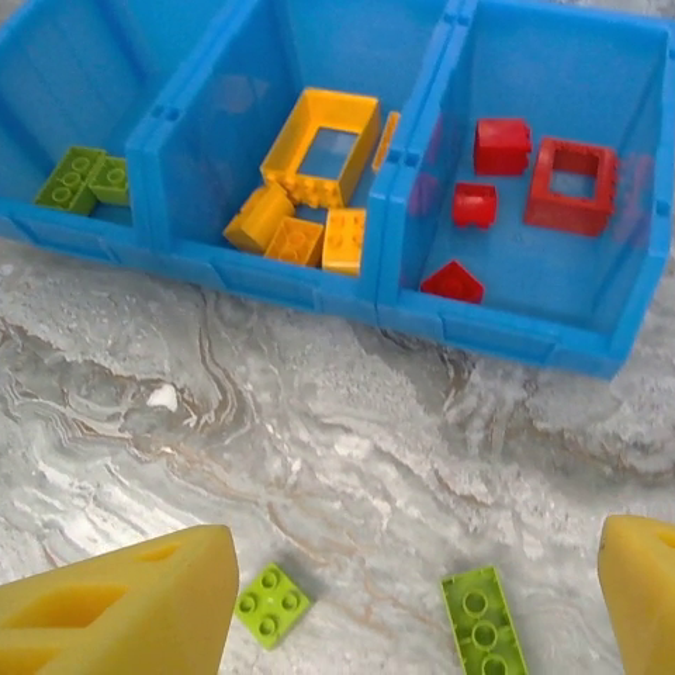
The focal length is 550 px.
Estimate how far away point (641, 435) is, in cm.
35.4
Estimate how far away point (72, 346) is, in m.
0.387
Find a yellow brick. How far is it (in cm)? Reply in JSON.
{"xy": [255, 225], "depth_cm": 39.3}
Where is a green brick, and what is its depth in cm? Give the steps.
Location: (273, 603)
Endpoints: (250, 585), (292, 627)
Size in pixels = sqrt((292 - 250)^2 + (627 - 585)^2) = 59 px
True size: about 3.2 cm
Distance = focal length * true size / size in pixels = 550 * 3.2 / 59 = 29.8 cm
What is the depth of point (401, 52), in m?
0.432
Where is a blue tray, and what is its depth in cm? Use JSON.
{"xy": [186, 94], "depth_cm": 34.2}
